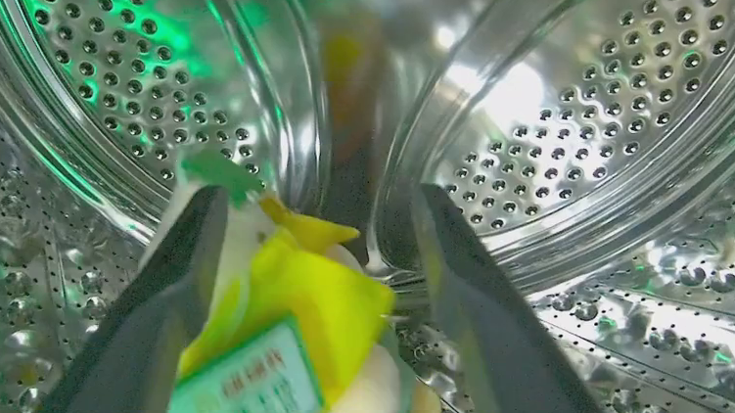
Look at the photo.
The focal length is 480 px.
straight-line distance pixel <732, 127> to the drum located at <637, 27> = 8.6 cm.
pixel <732, 127> observed depth = 30.8 cm.
Euclidean distance pixel <537, 175> to pixel <627, 59> = 9.5 cm.
